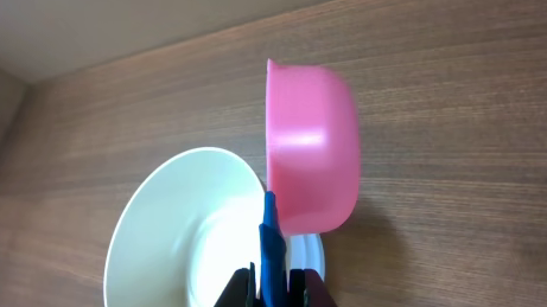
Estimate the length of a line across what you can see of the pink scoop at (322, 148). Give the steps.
Real span ≈ 3.2 cm
Edge pixels: (266, 148), (360, 148)
Span in pixels = 360 − 266 = 94 px
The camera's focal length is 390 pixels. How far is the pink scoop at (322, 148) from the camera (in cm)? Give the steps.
Depth = focal length × real span ÷ span in pixels = 390 × 3.2 ÷ 94 = 13.3 cm
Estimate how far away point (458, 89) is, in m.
0.335
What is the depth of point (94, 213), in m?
0.553
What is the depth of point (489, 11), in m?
0.350
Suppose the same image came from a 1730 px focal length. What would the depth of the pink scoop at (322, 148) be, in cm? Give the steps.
Depth = focal length × real span ÷ span in pixels = 1730 × 3.2 ÷ 94 = 58.9 cm
